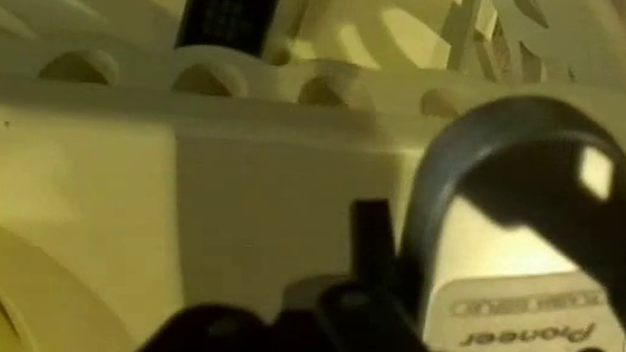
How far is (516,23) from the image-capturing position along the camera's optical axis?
1.519ft

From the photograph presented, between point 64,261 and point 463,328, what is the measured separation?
131 mm

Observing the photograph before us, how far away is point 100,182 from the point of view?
22.5 centimetres

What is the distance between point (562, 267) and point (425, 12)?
17.49 inches

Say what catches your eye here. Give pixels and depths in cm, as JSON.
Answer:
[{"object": "grey remote", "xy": [505, 282], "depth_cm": 14.7}]

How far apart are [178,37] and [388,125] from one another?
14.41 inches

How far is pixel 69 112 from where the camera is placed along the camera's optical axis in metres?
0.214

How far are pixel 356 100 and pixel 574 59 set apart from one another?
0.148 meters

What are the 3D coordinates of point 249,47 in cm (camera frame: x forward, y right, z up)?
(56.6, -4.1, 8.3)

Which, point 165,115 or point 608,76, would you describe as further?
point 608,76

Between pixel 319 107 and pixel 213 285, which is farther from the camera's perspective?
pixel 213 285

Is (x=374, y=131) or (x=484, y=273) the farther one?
(x=374, y=131)

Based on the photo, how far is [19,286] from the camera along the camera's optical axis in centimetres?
24.8

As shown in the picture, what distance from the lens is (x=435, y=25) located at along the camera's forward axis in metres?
0.579

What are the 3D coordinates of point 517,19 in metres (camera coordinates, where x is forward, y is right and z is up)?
(0.464, 0.109, 0.083)

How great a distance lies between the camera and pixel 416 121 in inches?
8.86

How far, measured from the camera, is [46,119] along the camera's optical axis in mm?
214

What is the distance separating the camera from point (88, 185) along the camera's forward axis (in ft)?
0.740
